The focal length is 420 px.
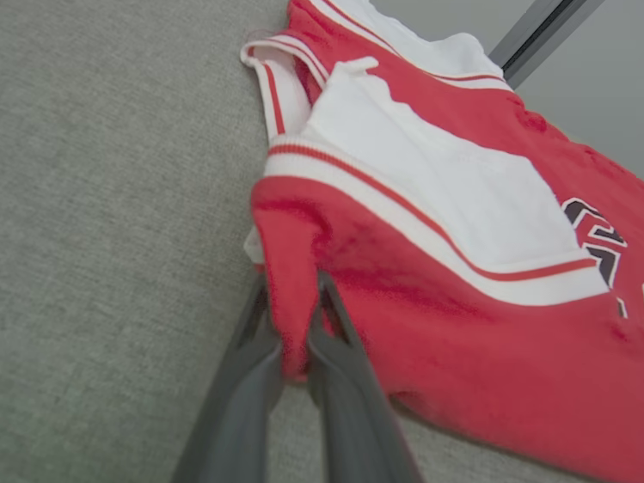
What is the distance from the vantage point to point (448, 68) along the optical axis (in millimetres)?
283

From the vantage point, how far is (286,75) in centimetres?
19.9

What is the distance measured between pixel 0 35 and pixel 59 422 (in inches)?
5.52

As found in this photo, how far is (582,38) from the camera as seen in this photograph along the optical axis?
0.58 metres

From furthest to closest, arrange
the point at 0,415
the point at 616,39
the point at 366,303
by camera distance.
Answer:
the point at 616,39, the point at 366,303, the point at 0,415

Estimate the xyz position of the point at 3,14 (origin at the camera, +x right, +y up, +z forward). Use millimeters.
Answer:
(-121, 87, 153)

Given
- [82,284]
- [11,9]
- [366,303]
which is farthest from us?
[11,9]

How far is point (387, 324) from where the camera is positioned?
5.18 inches

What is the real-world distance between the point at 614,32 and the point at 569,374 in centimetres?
60.3

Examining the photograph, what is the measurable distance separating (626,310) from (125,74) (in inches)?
9.73

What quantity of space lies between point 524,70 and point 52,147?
2.183 ft

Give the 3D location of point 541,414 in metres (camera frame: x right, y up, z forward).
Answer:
(0.075, -0.060, 0.145)

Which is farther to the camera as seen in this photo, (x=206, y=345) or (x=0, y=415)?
(x=206, y=345)

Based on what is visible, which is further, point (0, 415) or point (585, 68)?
point (585, 68)

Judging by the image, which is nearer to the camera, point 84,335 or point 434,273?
point 84,335

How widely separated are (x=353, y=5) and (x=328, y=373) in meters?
0.26

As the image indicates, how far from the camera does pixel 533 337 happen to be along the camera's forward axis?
0.518 feet

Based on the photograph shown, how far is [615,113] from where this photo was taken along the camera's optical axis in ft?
2.12

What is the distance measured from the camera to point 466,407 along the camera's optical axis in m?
0.13

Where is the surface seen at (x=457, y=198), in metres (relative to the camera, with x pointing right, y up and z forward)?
(0.058, 0.019, 0.184)

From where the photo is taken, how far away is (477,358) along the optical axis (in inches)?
5.56

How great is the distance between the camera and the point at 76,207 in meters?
0.12

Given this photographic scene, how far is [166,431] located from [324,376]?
0.171ft
